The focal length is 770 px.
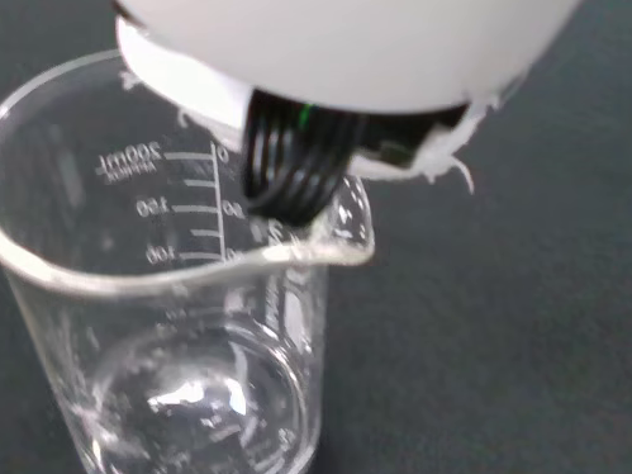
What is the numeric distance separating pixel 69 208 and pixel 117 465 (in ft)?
0.188

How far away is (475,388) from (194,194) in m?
0.098

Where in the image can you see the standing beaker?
[169,361]

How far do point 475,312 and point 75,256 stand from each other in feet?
0.406

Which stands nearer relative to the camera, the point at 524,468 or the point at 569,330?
the point at 524,468

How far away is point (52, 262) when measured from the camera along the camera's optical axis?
6.55 inches

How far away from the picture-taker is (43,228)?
6.41 inches

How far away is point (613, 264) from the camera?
0.847ft

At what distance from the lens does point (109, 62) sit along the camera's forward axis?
0.159 meters

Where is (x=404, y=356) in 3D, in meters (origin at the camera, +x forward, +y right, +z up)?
(0.228, 0.026, -0.035)

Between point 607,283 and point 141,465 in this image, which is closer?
point 141,465

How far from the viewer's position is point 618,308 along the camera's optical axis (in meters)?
0.245

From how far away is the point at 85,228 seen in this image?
0.179 meters

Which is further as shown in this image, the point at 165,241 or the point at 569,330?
the point at 569,330

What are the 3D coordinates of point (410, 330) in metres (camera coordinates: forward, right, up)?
(0.235, 0.029, -0.028)

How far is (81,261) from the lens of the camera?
0.182 m

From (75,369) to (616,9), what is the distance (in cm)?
32.3

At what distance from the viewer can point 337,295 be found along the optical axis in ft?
0.799
